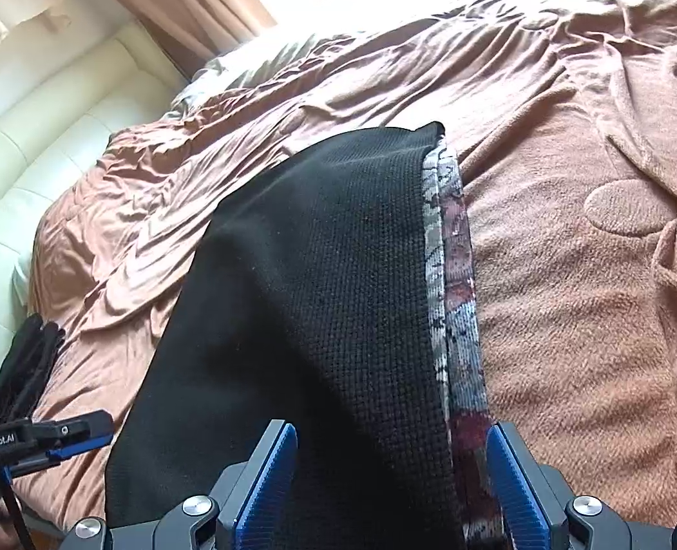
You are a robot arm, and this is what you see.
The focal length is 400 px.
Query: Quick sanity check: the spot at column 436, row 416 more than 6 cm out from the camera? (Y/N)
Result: Y
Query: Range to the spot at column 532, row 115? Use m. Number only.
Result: 0.325
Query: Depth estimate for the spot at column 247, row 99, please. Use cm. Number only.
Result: 104.5
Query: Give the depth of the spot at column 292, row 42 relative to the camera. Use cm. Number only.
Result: 102.2
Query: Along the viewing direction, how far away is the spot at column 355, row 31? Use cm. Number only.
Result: 90.4
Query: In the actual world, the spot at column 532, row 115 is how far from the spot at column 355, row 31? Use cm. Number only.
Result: 76.8
